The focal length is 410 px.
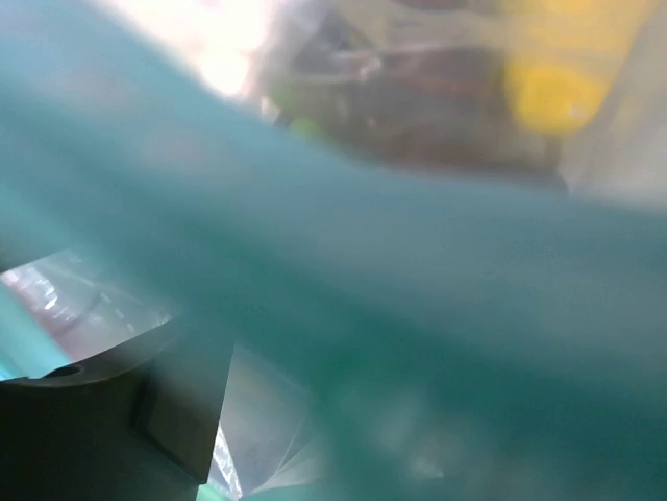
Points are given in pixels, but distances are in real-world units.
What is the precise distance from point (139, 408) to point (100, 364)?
0.046ft

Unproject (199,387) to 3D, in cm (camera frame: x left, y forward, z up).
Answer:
(3.4, 10.3, -3.5)

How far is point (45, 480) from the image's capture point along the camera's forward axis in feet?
0.18

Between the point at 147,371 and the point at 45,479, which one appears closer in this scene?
the point at 45,479

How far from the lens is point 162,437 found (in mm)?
81

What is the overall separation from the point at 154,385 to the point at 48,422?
0.03m

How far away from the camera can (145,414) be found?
0.07 meters

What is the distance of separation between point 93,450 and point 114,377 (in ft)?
0.04

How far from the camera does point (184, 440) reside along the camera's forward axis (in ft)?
0.30

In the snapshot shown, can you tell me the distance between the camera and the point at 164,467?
0.270ft

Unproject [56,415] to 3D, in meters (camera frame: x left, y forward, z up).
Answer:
(0.036, 0.052, -0.021)

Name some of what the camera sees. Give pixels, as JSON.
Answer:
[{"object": "blurred strip", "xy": [418, 271]}]

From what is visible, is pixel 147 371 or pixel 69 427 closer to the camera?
pixel 69 427

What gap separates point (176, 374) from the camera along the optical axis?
3.51 inches

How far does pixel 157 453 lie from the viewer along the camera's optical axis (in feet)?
0.26

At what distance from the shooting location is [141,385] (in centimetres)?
7.2
